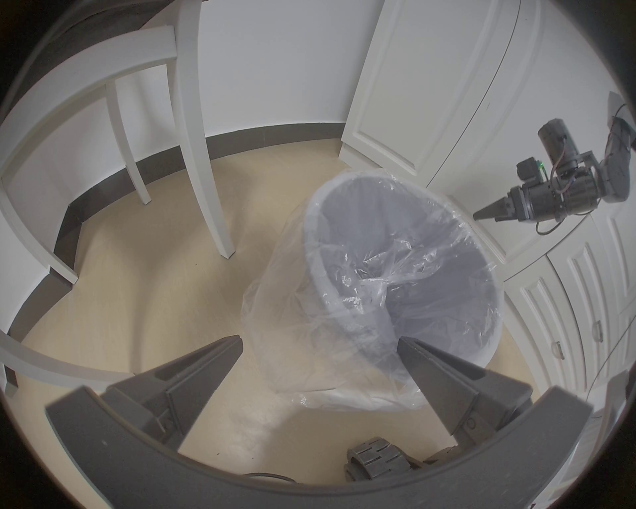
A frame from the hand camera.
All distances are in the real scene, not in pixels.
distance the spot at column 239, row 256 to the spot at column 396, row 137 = 59.6 cm
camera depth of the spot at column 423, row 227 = 20.4 cm
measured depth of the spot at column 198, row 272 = 31.6 cm
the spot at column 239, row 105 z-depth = 45.4 cm
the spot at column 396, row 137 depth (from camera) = 46.8 cm
